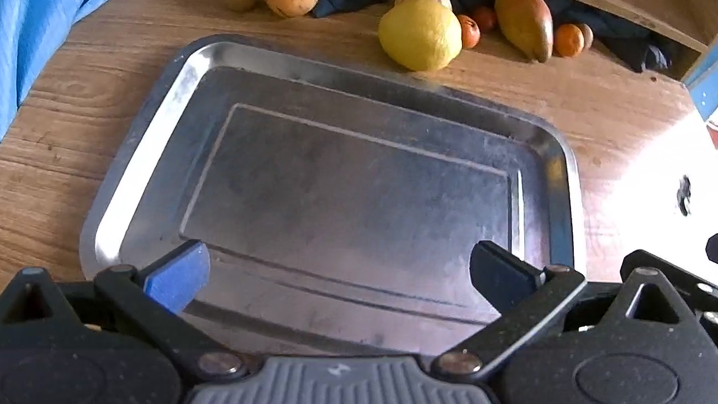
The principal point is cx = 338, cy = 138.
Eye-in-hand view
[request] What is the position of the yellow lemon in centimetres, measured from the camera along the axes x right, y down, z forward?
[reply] [6.5, -8.5, 30.8]
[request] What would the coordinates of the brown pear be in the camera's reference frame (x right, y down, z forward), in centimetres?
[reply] [18.1, -11.4, 35.1]
